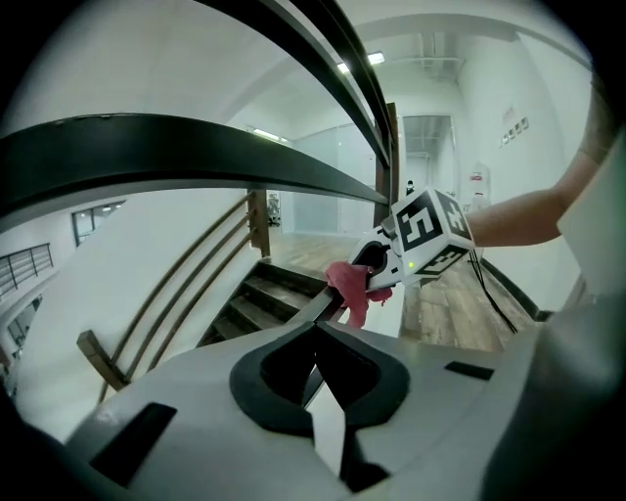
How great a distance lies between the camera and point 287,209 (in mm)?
3713

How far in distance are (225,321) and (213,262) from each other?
2.065ft

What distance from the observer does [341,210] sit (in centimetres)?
319.5

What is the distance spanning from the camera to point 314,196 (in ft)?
11.439

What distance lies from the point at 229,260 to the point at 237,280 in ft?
0.821

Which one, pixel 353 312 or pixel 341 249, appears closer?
pixel 353 312

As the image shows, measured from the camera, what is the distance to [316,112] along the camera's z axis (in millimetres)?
2790

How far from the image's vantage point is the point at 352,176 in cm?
287.6

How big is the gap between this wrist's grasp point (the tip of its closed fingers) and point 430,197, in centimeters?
16.3

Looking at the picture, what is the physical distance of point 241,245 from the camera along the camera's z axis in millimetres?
1612

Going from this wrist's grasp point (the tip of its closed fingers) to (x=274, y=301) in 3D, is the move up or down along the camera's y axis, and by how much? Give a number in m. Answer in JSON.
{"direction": "down", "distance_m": 0.436}

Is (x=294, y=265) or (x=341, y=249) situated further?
(x=341, y=249)

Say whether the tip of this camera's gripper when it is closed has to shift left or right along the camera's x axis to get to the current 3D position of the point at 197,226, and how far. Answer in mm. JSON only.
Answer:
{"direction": "left", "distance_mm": 1154}

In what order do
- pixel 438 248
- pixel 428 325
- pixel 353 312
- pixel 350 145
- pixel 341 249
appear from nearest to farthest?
pixel 438 248, pixel 353 312, pixel 428 325, pixel 341 249, pixel 350 145

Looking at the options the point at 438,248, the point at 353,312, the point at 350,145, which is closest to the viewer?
the point at 438,248

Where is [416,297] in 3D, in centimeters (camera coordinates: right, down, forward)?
(75.0, 36.5, 95.6)

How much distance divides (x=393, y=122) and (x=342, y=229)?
8.519 feet

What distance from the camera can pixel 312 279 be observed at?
132.0 cm

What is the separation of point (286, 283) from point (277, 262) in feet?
0.960

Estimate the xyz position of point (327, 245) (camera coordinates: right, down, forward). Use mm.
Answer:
(196, -70, 2524)

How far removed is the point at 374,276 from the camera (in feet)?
0.800

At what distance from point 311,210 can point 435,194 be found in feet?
11.867

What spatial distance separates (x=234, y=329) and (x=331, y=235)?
2.757 meters

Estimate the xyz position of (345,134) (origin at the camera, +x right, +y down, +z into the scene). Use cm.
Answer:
(64.3, -246.0, 268.3)

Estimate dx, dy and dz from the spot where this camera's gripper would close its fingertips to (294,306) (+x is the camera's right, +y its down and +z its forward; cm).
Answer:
(-17.9, 42.0, 105.6)

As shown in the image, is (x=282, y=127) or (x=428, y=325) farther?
(x=282, y=127)

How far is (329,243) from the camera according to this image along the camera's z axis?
2.662 meters
